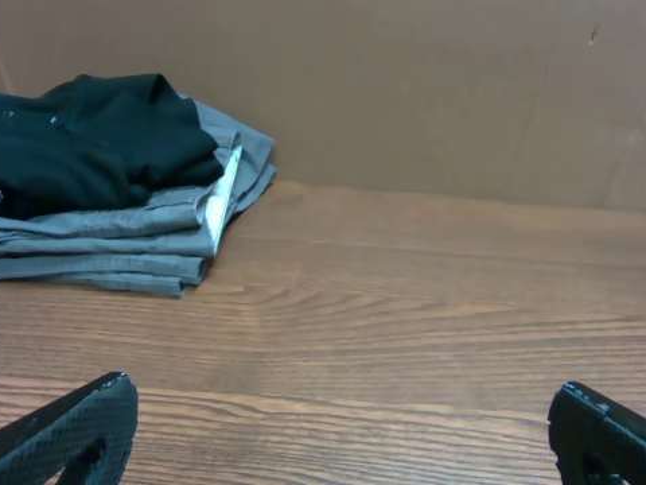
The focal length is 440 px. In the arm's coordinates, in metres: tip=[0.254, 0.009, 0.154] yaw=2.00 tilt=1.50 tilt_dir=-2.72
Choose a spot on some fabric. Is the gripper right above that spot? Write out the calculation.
Fabric: at (113, 139)
Going straight down, the gripper lands: below the image
Error right in the image ≈ -0.218 m
Error up in the image ≈ 0.342 m
Image right, in the arm's axes = (cos(yaw), sin(yaw)) = (cos(2.00), sin(2.00)) = (-0.416, 0.909)
Image up, in the arm's axes = (-sin(yaw), cos(yaw)) = (-0.909, -0.416)
Move = error right × image right + error up × image up = -0.218 × (-0.416, 0.909) + 0.342 × (-0.909, -0.416) = (-0.220, -0.340) m
Goal = tip + move = (0.254, 0.009) + (-0.220, -0.340) = (0.034, -0.331) m
Length of the move = √((-0.220)² + (-0.340)²) = 0.405 m
Lined up (within 0.02 m)? 0.405 ≥ 0.02, so no
